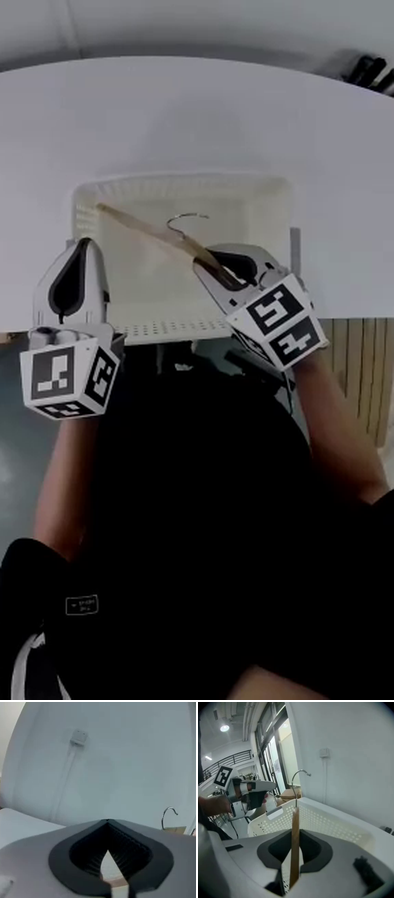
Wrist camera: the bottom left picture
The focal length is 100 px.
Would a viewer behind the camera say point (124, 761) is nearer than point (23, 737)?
No

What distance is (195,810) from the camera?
122.6cm

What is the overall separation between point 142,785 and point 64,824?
2.070 ft

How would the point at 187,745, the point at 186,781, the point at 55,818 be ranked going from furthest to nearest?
the point at 186,781 → the point at 187,745 → the point at 55,818

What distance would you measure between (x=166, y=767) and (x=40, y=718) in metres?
1.020

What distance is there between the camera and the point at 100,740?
552 millimetres

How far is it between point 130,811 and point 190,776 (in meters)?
0.871

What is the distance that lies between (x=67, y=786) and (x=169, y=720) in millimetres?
1001

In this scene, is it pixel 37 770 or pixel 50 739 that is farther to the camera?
pixel 37 770

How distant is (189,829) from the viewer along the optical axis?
4.464 ft

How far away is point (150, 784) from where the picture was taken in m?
0.770

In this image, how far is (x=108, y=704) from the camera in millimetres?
463

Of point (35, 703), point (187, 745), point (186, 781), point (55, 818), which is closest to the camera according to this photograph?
point (35, 703)

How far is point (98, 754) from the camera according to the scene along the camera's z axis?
0.585m

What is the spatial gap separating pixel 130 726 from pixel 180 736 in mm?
595

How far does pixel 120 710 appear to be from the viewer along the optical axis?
0.494 metres

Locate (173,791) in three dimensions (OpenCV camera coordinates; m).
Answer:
(0.760, -0.044, 0.894)

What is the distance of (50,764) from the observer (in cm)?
54.5

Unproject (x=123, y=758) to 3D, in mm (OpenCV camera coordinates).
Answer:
(168, -273, 631)

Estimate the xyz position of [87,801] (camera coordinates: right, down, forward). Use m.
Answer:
(-0.067, 0.010, 0.688)

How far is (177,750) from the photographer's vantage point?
2.384 feet

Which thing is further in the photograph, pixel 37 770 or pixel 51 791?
pixel 51 791

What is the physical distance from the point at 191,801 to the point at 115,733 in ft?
4.432
